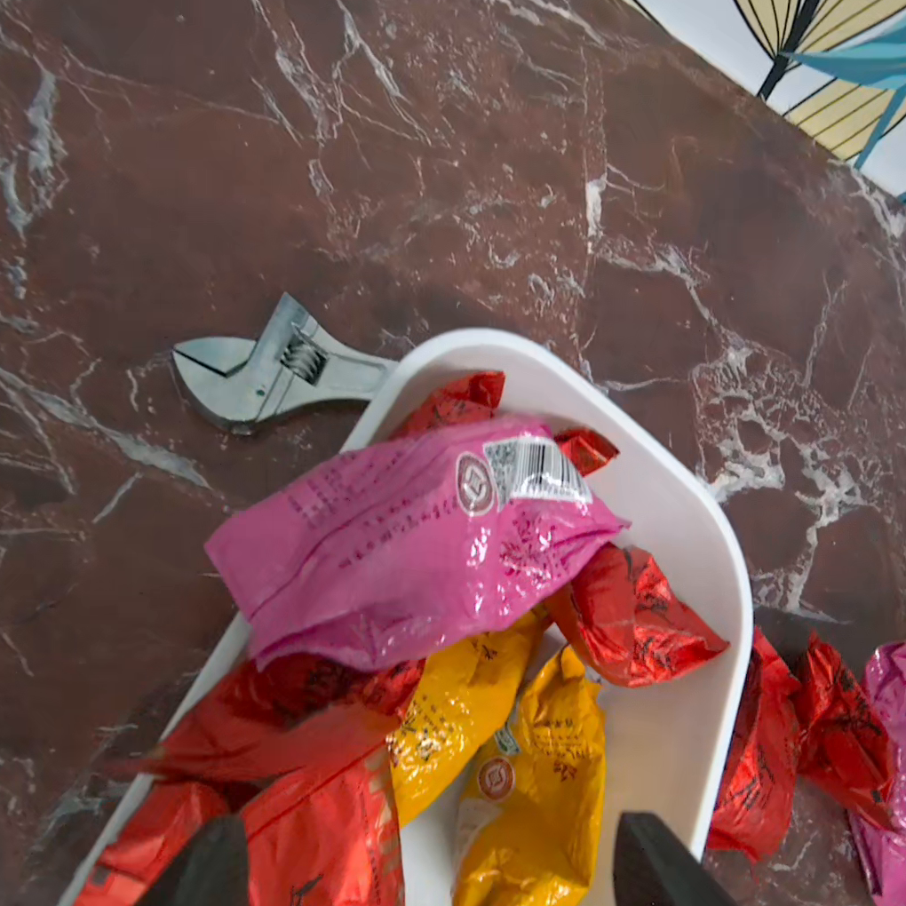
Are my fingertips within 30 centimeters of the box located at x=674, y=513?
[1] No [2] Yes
[2]

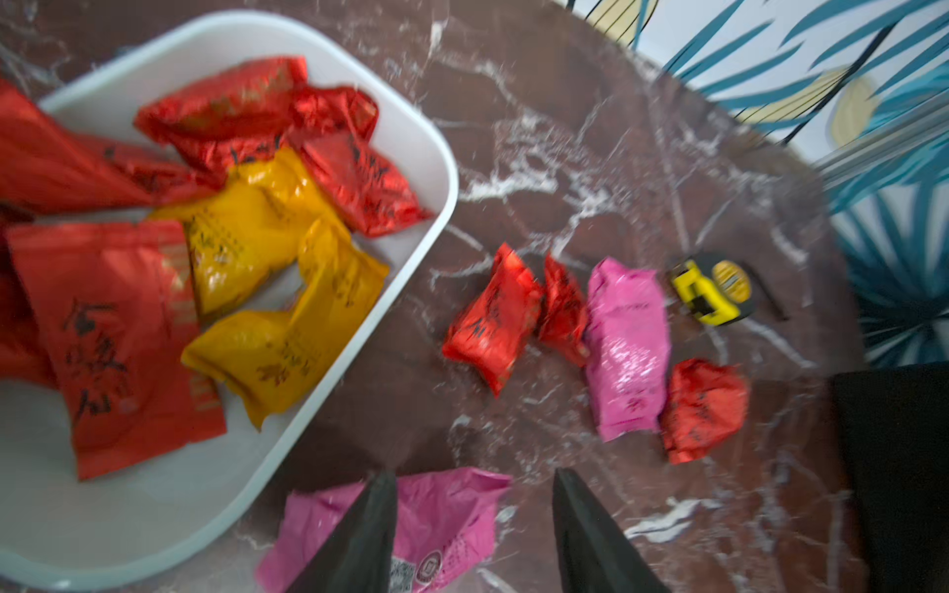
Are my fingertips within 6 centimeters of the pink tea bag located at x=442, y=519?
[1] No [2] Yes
[1]

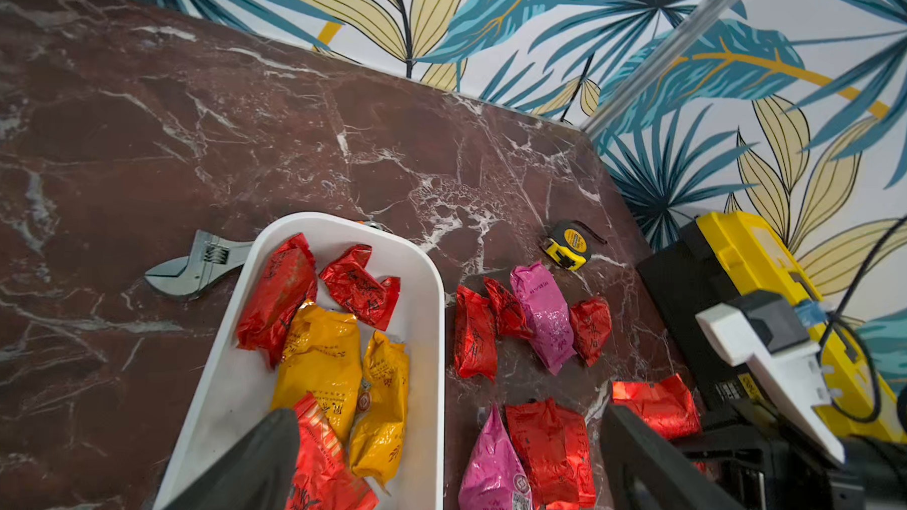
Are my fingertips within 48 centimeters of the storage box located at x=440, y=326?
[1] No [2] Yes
[2]

